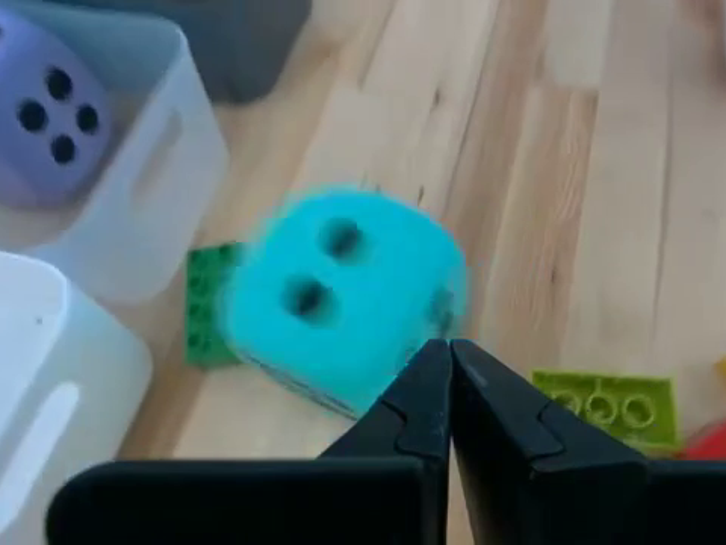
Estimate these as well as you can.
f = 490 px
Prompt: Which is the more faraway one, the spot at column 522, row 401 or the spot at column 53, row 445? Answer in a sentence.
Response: When the spot at column 522, row 401 and the spot at column 53, row 445 are compared by camera distance, the farther is the spot at column 53, row 445.

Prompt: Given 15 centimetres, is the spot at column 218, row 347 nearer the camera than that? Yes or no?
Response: no

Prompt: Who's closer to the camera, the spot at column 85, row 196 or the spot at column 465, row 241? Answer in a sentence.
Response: Depth-wise, of the spot at column 85, row 196 and the spot at column 465, row 241, the nearer is the spot at column 465, row 241.

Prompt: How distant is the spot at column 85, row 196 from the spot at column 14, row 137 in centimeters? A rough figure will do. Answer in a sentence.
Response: The vector from the spot at column 14, row 137 to the spot at column 85, row 196 has a length of 6 centimetres.

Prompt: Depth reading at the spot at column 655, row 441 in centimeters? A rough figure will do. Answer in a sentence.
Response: From the lens, the spot at column 655, row 441 is about 20 centimetres away.

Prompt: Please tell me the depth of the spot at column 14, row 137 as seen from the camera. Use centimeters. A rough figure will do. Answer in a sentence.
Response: The spot at column 14, row 137 sits 27 centimetres from the camera.

